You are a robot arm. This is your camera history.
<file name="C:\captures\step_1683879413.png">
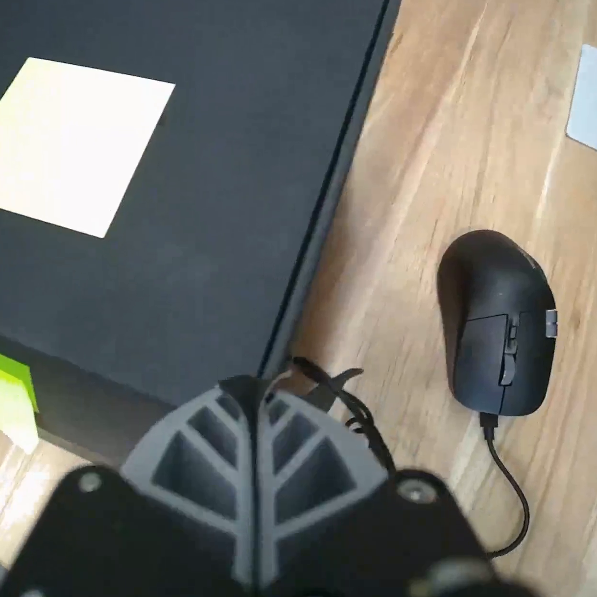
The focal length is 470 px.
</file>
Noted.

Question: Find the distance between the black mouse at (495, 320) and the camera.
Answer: 27.2 centimetres

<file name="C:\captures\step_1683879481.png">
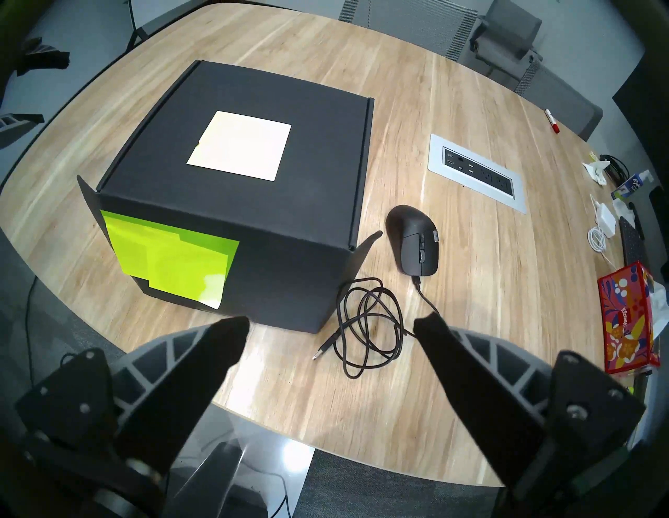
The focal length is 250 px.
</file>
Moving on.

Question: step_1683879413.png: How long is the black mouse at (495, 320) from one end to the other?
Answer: 12.2 centimetres

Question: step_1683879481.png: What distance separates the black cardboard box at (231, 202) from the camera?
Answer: 19.8 centimetres

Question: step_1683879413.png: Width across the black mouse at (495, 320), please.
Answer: 6.9 centimetres

